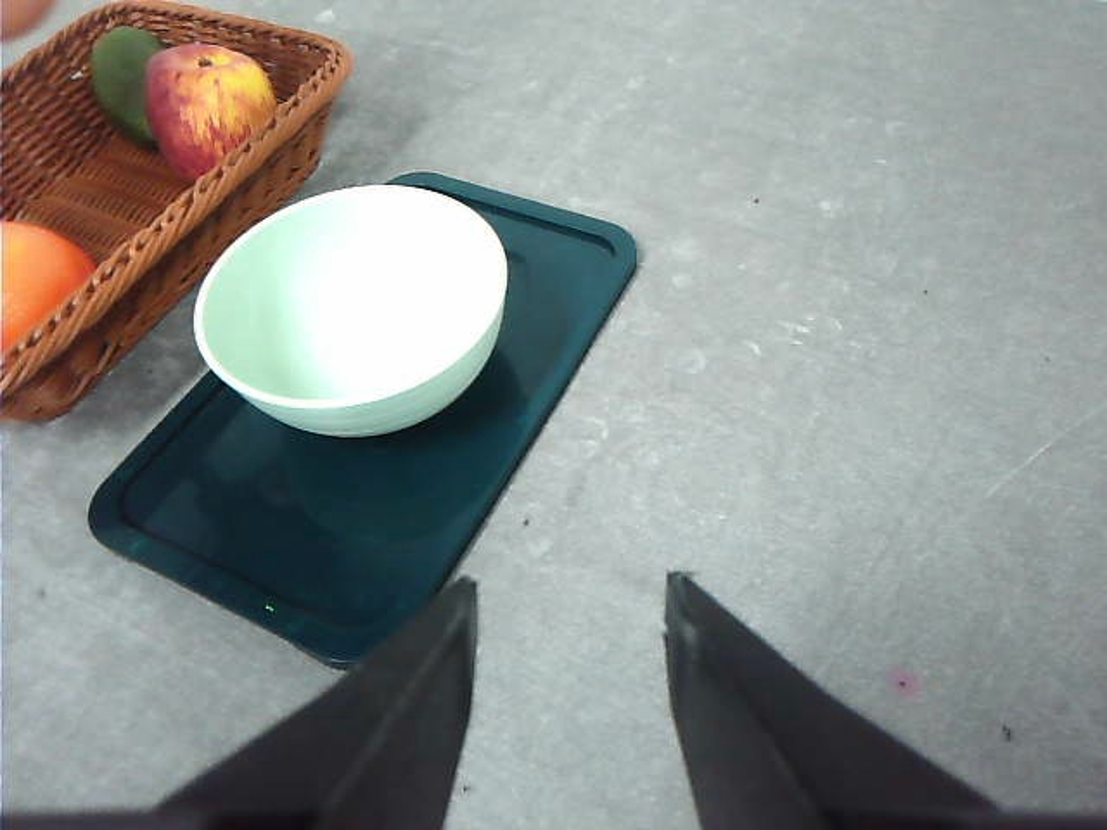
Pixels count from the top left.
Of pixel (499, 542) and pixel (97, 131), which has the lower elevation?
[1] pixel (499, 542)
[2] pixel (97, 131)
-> [1] pixel (499, 542)
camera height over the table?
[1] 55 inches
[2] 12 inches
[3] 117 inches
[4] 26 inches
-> [2] 12 inches
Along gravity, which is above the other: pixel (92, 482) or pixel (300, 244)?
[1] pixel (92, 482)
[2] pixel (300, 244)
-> [2] pixel (300, 244)
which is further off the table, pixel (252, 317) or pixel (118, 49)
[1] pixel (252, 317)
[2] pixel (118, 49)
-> [2] pixel (118, 49)
